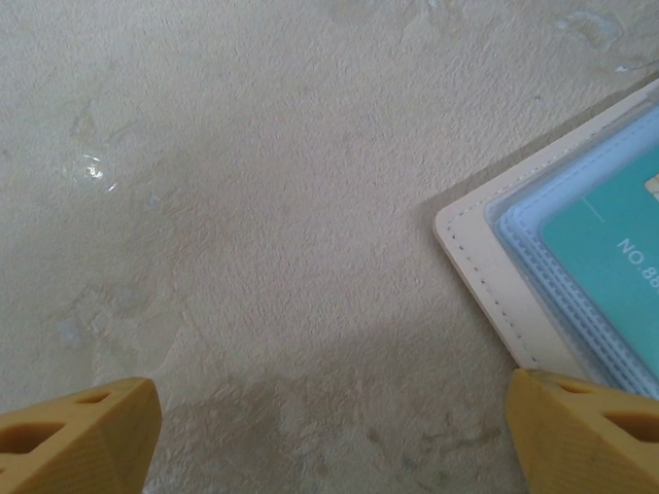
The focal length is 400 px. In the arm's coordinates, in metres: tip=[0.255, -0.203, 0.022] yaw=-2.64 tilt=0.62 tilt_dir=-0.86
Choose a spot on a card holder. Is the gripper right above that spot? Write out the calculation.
Card holder: at (475, 257)
Going straight down, the gripper lands at: (333, 383)
Gap right in the picture ≈ 0.036 m
Gap up in the picture ≈ 0.032 m
Picture right, in the arm's axes = (cos(yaw), sin(yaw)) = (cos(-2.64), sin(-2.64)) = (-0.877, -0.481)
Picture up, in the arm's axes = (-sin(yaw), cos(yaw)) = (0.481, -0.877)
Move = gap right × picture right + gap up × picture up = 0.036 × (-0.877, -0.481) + 0.032 × (0.481, -0.877) = (-0.016, -0.045) m
Goal = tip + move = (0.255, -0.203) + (-0.016, -0.045) = (0.239, -0.248) m
Distance to move = √((-0.016)² + (-0.045)²) = 0.048 m
Lined up (within 0.02 m)? 0.048 ≥ 0.02, so no
